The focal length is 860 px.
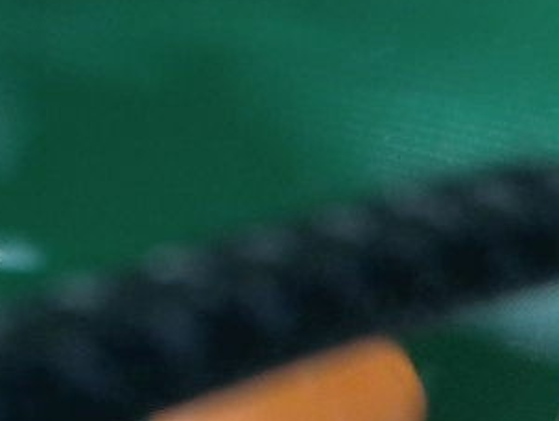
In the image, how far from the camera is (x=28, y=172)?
162 millimetres

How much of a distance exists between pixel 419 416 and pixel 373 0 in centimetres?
7.7

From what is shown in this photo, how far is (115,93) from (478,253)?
79 millimetres

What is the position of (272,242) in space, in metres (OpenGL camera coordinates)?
(-0.002, -0.006, -0.169)

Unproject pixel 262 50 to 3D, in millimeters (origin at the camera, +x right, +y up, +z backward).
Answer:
(-3, 30, -163)

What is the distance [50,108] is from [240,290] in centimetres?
5.1

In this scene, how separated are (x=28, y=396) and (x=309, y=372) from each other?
4.8cm

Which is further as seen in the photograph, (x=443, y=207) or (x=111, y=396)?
(x=443, y=207)

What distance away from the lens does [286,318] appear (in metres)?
0.15

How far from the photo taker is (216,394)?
14.0cm

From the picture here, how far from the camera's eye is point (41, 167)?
16.2 centimetres

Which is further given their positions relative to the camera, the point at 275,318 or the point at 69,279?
the point at 69,279

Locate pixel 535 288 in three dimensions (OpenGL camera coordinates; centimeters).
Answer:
(5.3, -1.6, -18.3)

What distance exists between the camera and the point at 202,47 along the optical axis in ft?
0.53

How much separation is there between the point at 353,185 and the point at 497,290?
3.8 centimetres

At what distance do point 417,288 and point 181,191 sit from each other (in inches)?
2.01

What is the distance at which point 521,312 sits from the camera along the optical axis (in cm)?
18.4

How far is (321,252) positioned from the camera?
0.545ft

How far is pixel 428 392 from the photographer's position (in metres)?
0.18

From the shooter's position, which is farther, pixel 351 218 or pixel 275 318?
pixel 351 218

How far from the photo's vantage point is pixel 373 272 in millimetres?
164
